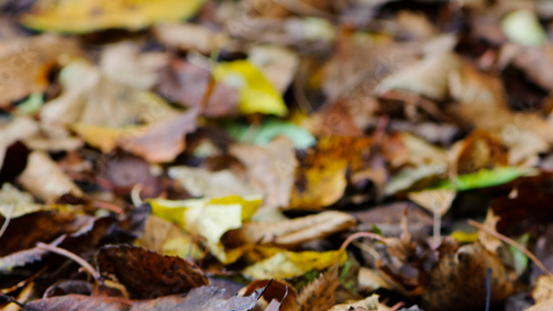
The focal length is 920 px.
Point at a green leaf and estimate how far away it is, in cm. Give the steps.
Pixel: (484, 178)
Opposite edges: (427, 188), (533, 170)
Size in the image = √((533 − 427)² + (188 − 170)²) = 108 px
Actual size ≈ 4.6 cm
Depth = focal length × actual size ÷ size in the image = 920 × 4.6 ÷ 108 = 39.2 cm
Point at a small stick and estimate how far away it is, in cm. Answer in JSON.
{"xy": [513, 244], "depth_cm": 36.0}
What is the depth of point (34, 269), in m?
0.335
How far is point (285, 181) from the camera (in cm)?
38.8
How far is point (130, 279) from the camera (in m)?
0.317
